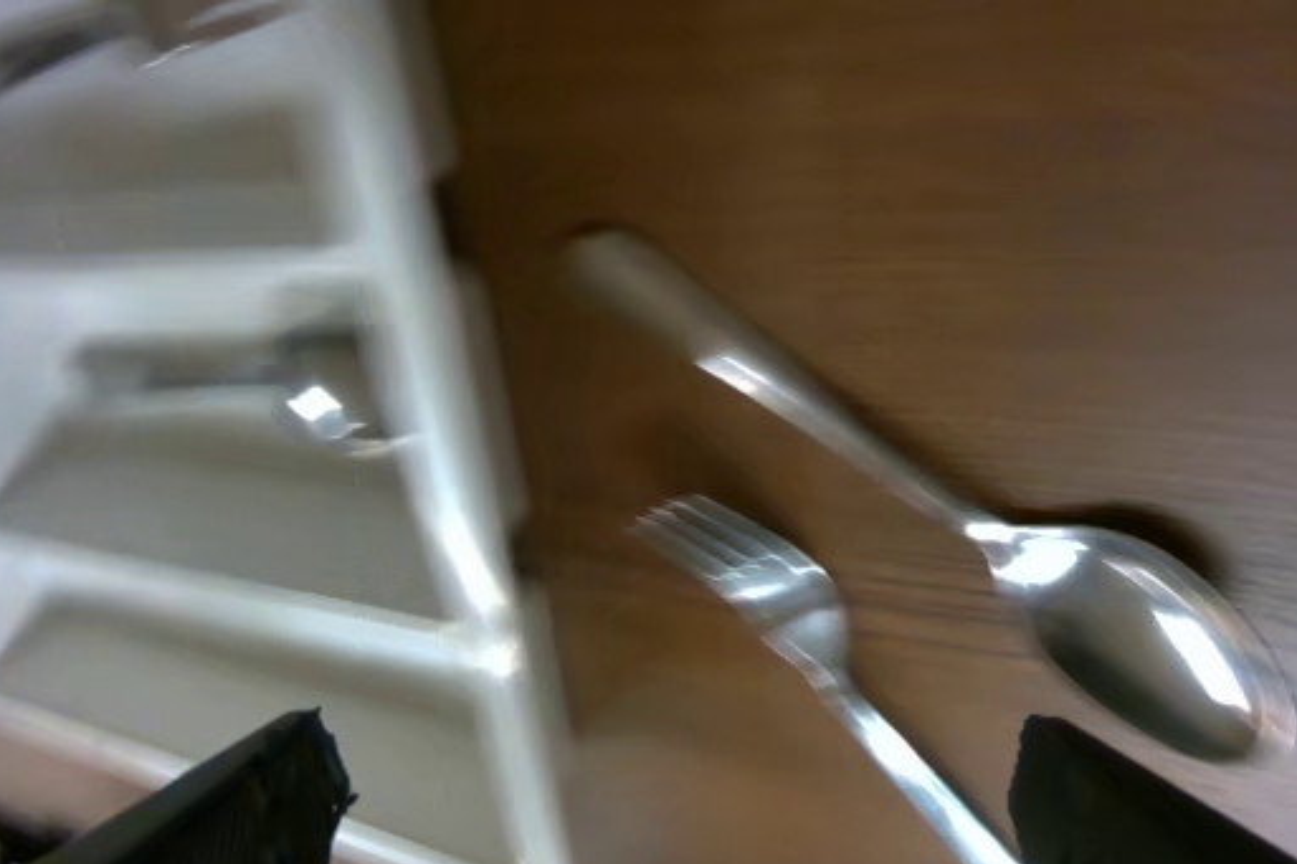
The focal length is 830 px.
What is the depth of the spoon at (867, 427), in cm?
20.0
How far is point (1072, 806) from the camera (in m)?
0.080
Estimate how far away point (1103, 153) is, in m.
0.156
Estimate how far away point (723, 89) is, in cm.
17.9
